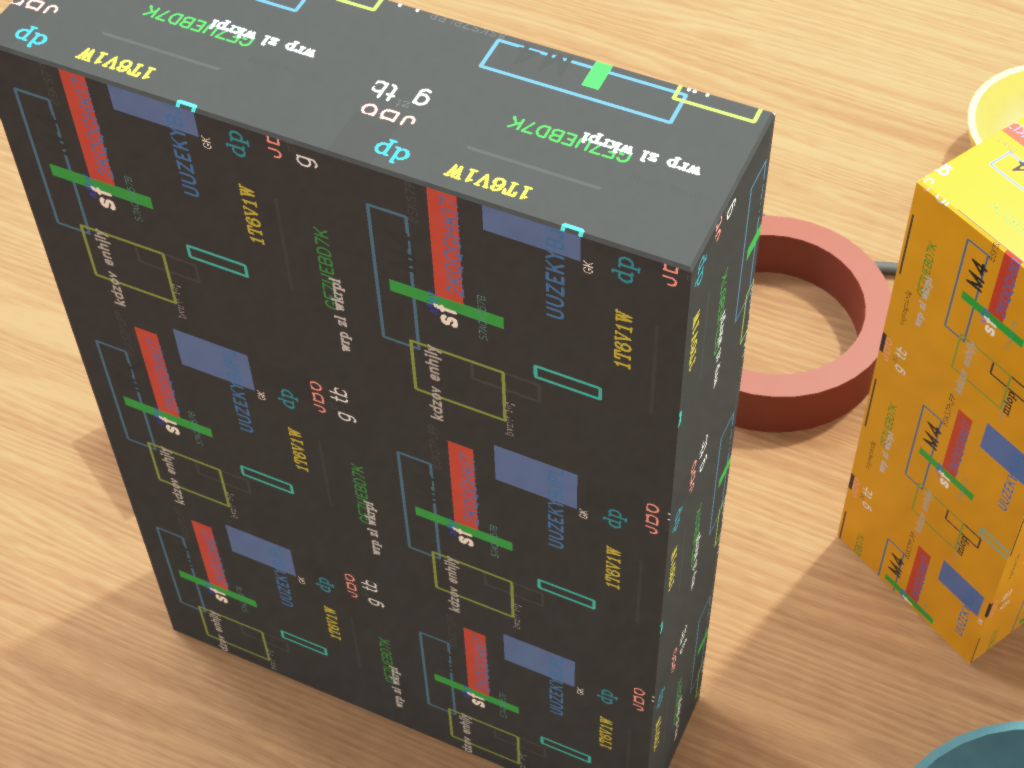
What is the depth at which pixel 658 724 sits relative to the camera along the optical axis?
576 mm

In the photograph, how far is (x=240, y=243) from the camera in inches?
18.14

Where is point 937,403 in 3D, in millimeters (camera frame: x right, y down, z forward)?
(141, 6, 590)

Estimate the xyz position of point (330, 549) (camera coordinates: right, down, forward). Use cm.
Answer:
(-5.8, 5.3, 56.8)

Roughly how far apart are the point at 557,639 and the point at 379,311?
0.464 ft

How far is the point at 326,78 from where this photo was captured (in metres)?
0.433

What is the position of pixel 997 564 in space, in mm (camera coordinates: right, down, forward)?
(166, 62, 608)

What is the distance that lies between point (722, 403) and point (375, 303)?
102 mm

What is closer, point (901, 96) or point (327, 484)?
point (327, 484)

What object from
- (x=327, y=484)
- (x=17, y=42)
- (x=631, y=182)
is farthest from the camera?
(x=327, y=484)

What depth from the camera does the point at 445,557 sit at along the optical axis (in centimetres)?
53.9

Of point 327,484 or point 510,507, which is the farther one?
point 327,484

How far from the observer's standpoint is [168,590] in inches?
25.53

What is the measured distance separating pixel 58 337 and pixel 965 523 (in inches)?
15.32

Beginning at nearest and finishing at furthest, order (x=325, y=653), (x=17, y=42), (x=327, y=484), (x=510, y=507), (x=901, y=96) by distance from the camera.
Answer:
(x=17, y=42), (x=510, y=507), (x=327, y=484), (x=325, y=653), (x=901, y=96)

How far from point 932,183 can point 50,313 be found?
0.405 meters

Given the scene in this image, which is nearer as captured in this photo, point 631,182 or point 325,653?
point 631,182

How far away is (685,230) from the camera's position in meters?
0.399

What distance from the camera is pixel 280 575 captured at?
598 mm

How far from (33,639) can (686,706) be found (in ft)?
0.813

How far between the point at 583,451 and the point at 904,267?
15.8 centimetres

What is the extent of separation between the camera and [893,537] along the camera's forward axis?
2.160 ft

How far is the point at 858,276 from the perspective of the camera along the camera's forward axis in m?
0.745
